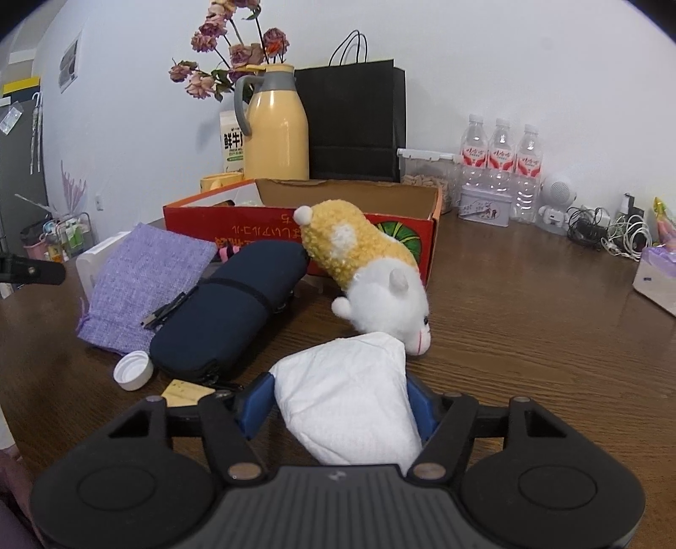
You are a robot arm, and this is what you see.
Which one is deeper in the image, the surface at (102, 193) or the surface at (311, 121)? the surface at (102, 193)
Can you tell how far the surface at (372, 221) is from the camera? 27.2 cm
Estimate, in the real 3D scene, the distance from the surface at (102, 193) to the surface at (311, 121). 137.6 cm
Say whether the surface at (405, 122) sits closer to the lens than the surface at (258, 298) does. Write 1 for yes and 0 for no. 0
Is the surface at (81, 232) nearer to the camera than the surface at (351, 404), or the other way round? the surface at (351, 404)
